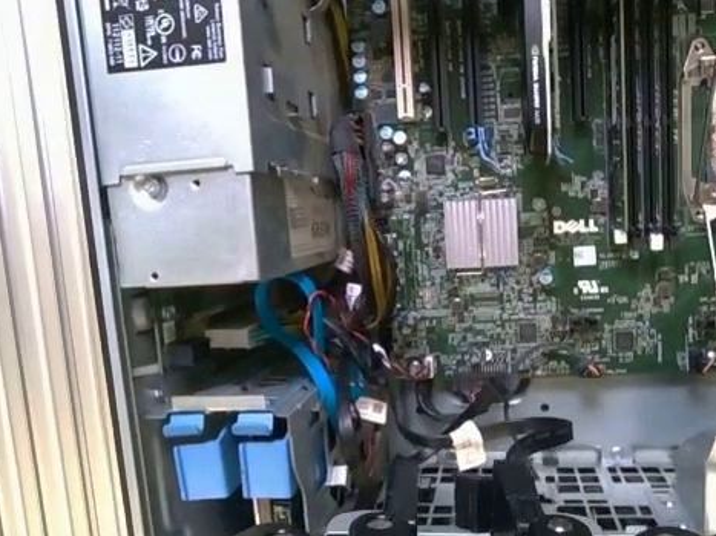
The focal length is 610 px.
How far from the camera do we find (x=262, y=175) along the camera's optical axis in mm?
254

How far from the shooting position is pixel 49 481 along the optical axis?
474 mm

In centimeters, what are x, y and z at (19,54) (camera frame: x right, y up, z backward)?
(-23.5, 14.8, -44.7)

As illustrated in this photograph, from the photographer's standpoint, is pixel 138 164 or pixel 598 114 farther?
pixel 598 114

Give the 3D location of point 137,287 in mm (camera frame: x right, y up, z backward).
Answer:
(-96, -9, -273)

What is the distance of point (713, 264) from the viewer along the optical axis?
0.320 m

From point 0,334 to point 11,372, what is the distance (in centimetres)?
3.0

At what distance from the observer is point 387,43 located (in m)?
0.362

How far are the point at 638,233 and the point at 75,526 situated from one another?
458 millimetres

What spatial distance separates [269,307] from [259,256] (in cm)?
8.6

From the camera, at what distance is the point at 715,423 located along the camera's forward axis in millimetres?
356

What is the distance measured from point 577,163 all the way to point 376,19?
14.5 cm

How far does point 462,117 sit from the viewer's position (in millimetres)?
361

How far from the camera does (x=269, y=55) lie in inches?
10.36

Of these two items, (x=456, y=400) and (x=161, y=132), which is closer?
(x=161, y=132)

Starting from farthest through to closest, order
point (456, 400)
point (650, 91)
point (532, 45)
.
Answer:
point (456, 400) → point (650, 91) → point (532, 45)

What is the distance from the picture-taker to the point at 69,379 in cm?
46.4

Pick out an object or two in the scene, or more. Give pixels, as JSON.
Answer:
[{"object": "black wire", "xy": [540, 437]}]
